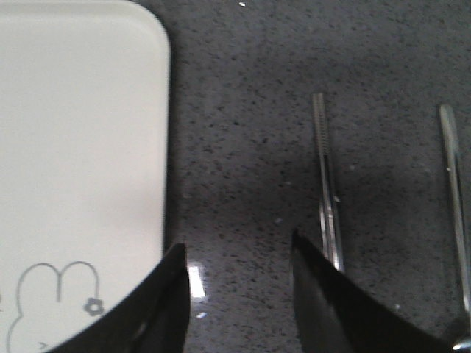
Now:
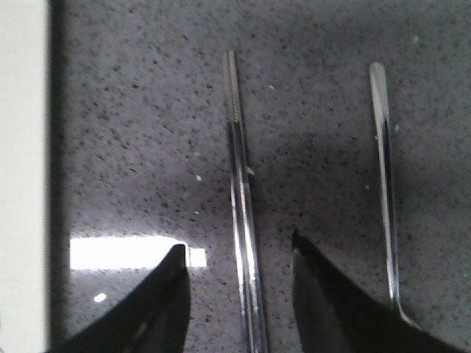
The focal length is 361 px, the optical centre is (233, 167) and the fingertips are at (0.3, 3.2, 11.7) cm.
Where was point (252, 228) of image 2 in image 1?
[340, 251]
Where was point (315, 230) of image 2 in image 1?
[394, 253]
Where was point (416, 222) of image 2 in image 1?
out of view
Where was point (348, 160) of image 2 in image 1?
[422, 189]
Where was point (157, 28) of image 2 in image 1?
[256, 73]
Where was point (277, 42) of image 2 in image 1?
[358, 85]
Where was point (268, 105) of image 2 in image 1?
[352, 140]
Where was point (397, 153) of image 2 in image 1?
[466, 183]
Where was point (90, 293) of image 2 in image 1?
[193, 311]
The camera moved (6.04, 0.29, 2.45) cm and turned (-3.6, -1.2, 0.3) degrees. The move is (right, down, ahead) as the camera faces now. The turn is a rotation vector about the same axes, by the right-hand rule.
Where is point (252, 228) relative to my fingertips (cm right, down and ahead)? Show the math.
Same point in image 1: (340, 251)
Lens distortion: small
With the camera's turn undone = (340, 251) rotated by (3.6, 1.2, -0.3) degrees = (347, 227)
Disparity in x = 347 - 252 = 95 px
Pixels from centre = 347 - 233 = 114 px
Depth = (focal length · move right - pixels from centre · move ahead) / disparity = (361 · 6.04 - 114 · 2.45) / 95 = (2180.44 - 279.3) / 95 = 1901.14 / 95 = 20.0 cm
Right of the camera = (x - centre x) · depth / focal length = (252 - 233) · 20.0 / 361 = 1.1 cm
Down from the camera = (y - centre y) · depth / focal length = (228 - 167) · 20.0 / 361 = 3.4 cm
From the fingertips = (right, down, depth) - fingertips = (1.1, 3.4, 20.0) - (0.3, 3.2, 11.7) = (0.8, 0.2, 8.3) cm
Between the fingers? no
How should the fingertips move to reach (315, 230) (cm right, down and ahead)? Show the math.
Same point in image 1: (394, 253)
Lens distortion: small
With the camera's turn undone = (394, 253) rotated by (3.6, 1.2, -0.3) degrees = (401, 229)
Disparity in x = 401 - 315 = 86 px
Pixels from centre = 401 - 233 = 168 px
Depth = (focal length · move right - pixels from centre · move ahead) / disparity = (361 · 6.04 - 168 · 2.45) / 86 = (2180.44 - 411.6) / 86 = 1768.84 / 86 = 20.6 cm
Right of the camera = (x - centre x) · depth / focal length = (315 - 233) · 20.6 / 361 = 4.7 cm
Down from the camera = (y - centre y) · depth / focal length = (230 - 167) · 20.6 / 361 = 3.6 cm
From the fingertips = (right, down, depth) - fingertips = (4.7, 3.6, 20.6) - (0.3, 3.2, 11.7) = (4.4, 0.4, 8.9) cm
Between the fingers? no
